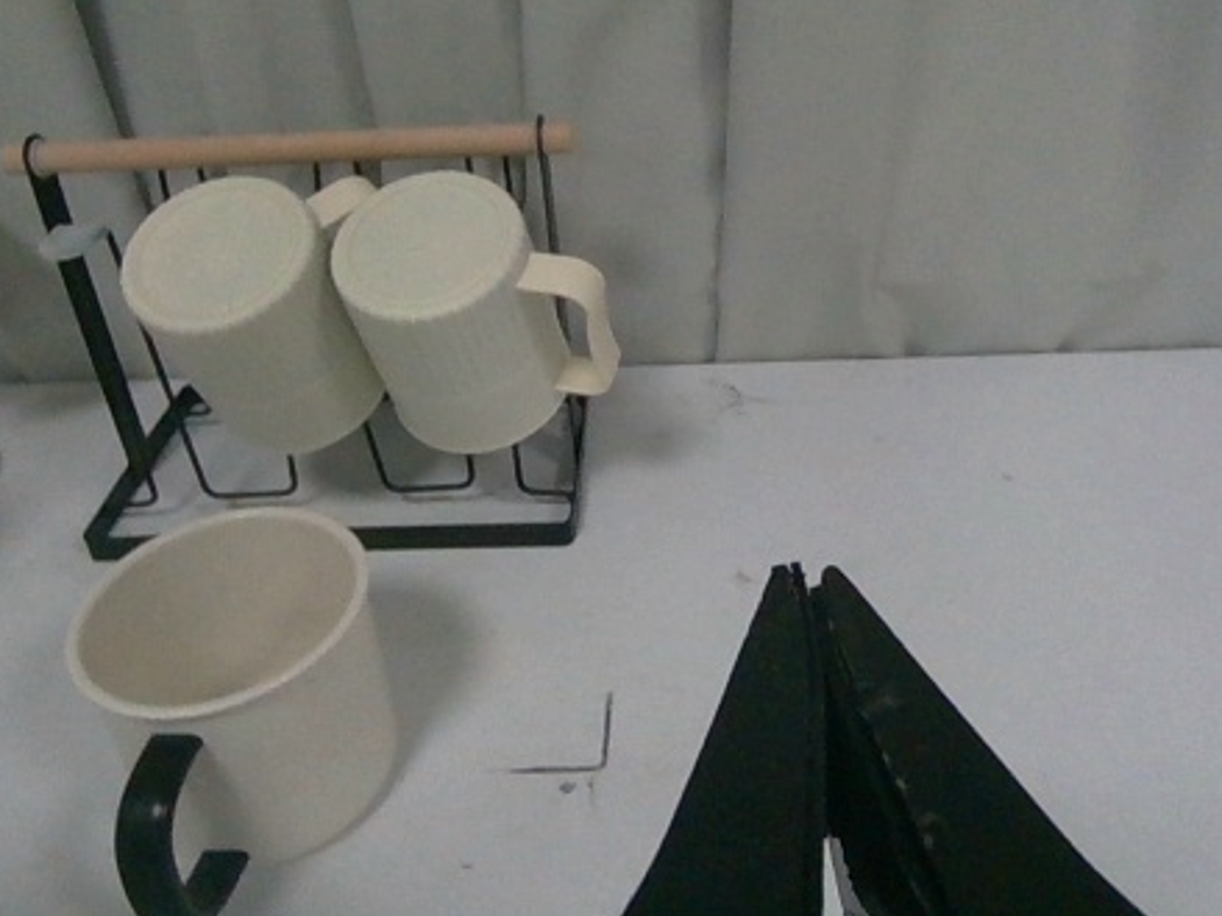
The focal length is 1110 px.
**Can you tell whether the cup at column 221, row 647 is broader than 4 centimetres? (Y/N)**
Y

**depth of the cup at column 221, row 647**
About 40.8 centimetres.

